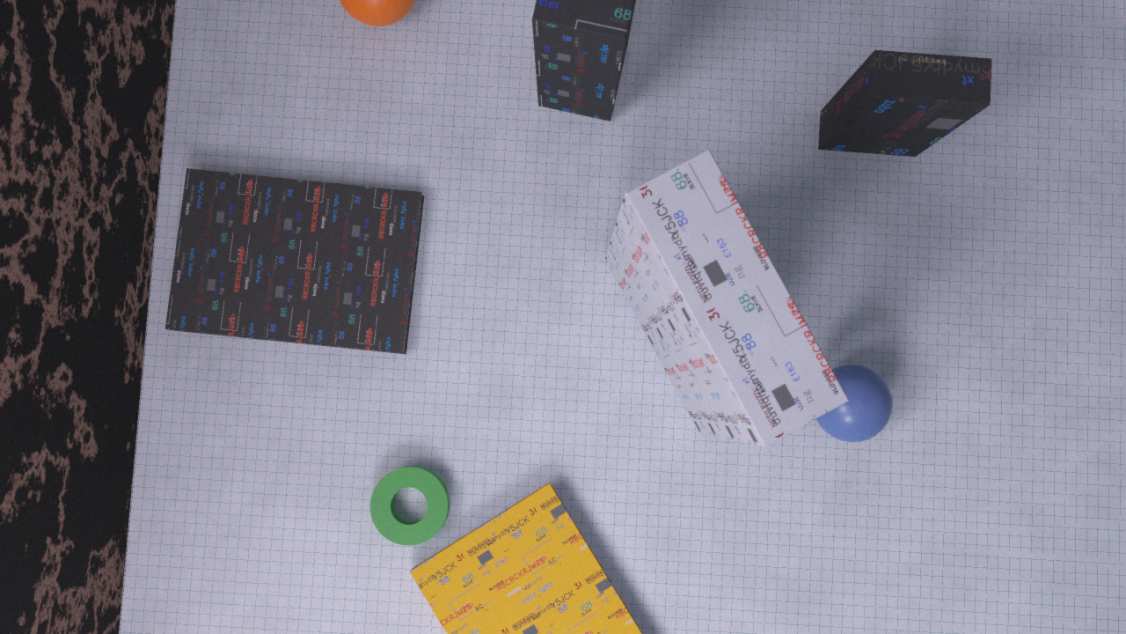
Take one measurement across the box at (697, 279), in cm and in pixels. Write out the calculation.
Actual size ~ 17.6 cm
Edges: (644, 182), (784, 435)
Size in the image = sqrt((784 - 644)**2 + (435 - 182)**2) = 289 px
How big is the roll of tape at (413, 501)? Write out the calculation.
Actual size ~ 6.9 cm
Edges: (381, 534), (438, 476)
Size in the image = sqrt((438 - 381)**2 + (534 - 476)**2) = 81 px
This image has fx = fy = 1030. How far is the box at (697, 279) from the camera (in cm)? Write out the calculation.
Depth = focal length * actual size / size in the image = 1030 * 17.6 / 289 = 62.7 cm
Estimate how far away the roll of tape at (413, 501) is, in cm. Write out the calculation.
Depth = focal length * actual size / size in the image = 1030 * 6.9 / 81 = 87.7 cm
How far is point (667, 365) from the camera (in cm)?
88.1
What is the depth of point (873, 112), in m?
0.810
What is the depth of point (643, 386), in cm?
91.6
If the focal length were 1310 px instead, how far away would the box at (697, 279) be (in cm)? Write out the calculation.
Depth = focal length * actual size / size in the image = 1310 * 17.6 / 289 = 79.8 cm
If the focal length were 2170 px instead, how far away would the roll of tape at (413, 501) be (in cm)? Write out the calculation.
Depth = focal length * actual size / size in the image = 2170 * 6.9 / 81 = 184.9 cm
